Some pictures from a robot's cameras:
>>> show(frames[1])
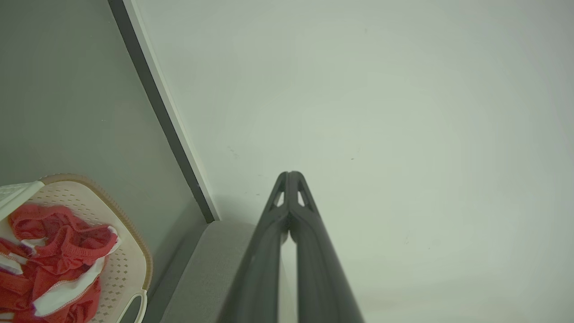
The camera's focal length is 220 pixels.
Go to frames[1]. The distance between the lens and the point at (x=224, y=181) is 76.9 cm.
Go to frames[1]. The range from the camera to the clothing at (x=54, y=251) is 32.7 cm.
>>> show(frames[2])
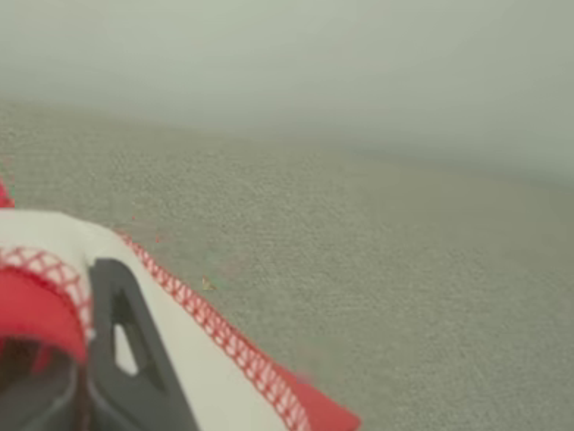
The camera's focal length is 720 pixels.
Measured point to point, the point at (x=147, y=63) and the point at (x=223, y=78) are 5.7 cm apart.
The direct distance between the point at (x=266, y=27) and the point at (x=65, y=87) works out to 13.4 cm.
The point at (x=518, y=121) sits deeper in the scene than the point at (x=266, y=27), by 15.4 cm.
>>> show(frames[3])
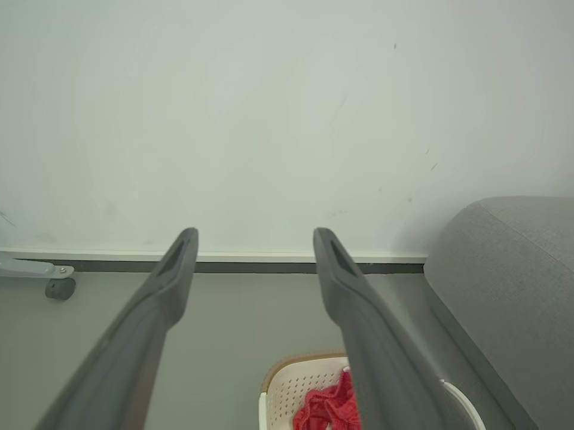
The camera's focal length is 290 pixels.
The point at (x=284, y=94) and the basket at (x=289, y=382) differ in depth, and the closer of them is the basket at (x=289, y=382).
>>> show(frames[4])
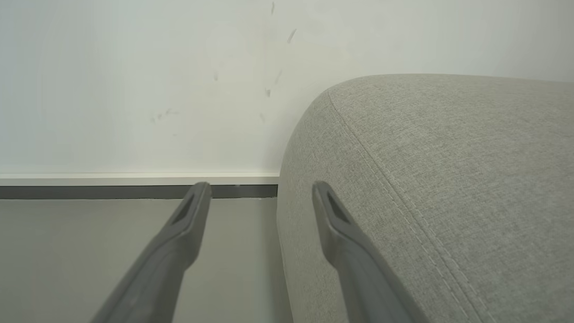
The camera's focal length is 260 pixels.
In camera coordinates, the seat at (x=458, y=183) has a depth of 14.7 cm.
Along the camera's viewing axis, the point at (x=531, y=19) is 42.3 cm out.
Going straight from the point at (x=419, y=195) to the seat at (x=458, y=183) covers 2.2 cm.
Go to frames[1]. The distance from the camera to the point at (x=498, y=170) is 67.5 cm.
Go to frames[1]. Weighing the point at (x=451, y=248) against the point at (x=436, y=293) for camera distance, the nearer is the point at (x=451, y=248).
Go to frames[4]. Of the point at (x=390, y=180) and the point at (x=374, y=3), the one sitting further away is the point at (x=374, y=3).
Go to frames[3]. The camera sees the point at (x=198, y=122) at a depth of 59.8 cm.
